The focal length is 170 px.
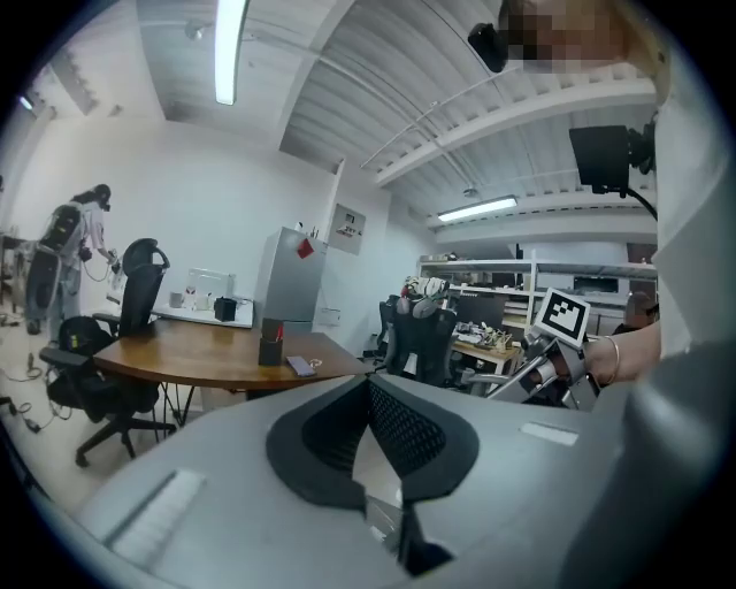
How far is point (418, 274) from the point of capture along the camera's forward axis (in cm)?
338.4

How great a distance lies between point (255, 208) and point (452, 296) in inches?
120.79

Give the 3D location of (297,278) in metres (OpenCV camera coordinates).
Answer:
(-0.667, -0.123, 1.556)

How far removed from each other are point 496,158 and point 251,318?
2993mm

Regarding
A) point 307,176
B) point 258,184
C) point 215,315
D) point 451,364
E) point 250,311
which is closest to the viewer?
point 215,315

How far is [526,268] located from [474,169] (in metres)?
1.600

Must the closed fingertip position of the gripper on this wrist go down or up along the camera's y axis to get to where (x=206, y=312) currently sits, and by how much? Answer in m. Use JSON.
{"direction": "down", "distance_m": 0.073}

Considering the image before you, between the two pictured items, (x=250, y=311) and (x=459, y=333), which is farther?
(x=459, y=333)

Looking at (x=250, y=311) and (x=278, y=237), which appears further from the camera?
(x=278, y=237)

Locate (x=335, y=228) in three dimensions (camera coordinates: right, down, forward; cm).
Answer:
(-42.6, -81.7, 212.8)

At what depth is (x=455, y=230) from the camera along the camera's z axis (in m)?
3.388

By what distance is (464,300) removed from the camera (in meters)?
2.211

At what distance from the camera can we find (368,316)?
2.596m

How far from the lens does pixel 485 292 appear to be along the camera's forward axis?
2319 millimetres

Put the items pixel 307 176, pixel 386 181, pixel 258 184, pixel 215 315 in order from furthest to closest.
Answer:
pixel 386 181, pixel 307 176, pixel 258 184, pixel 215 315

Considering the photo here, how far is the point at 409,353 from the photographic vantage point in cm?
131.1

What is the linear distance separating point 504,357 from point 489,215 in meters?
2.777

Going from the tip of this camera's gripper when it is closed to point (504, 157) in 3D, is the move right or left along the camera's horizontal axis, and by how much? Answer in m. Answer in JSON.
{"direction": "right", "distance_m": 1.613}

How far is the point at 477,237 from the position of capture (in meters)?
3.015

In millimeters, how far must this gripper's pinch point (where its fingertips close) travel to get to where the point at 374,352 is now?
2814

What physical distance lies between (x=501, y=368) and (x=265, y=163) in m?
3.269

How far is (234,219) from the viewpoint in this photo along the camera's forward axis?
1542 mm

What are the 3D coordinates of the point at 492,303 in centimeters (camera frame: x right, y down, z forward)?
(156.1, 13.9, 191.4)

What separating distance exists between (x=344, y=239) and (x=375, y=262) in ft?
1.951

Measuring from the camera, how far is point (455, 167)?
1635mm

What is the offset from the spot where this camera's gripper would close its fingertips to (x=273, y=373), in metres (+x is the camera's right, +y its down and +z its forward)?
(-0.327, 0.219, 0.399)

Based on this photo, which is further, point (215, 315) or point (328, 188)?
point (328, 188)
